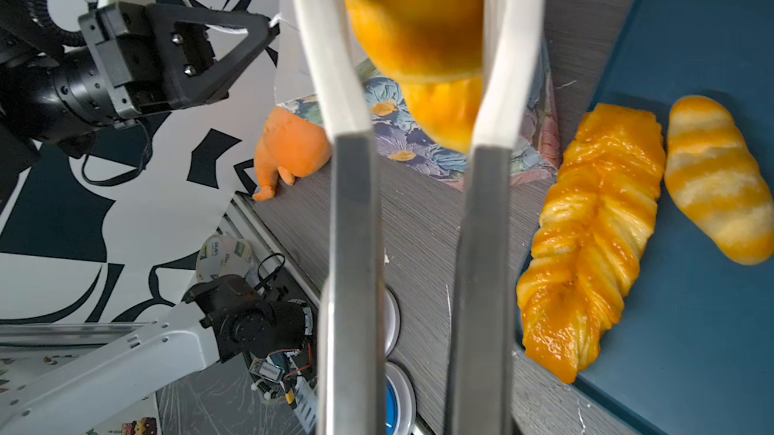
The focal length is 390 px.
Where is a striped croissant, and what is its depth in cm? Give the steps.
Location: (599, 211)
Opposite edges: (548, 368), (634, 110)
Size in pixels = √((634 - 548)² + (368 - 110)²) = 272 px
Physical size ≈ 22.0 cm
Depth = focal length · physical size / size in pixels = 390 · 22.0 / 272 = 31.5 cm
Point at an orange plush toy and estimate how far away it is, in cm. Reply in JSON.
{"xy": [294, 150], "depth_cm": 56.3}
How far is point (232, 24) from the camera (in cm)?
28.4
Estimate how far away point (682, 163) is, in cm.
31.0
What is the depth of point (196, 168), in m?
0.70
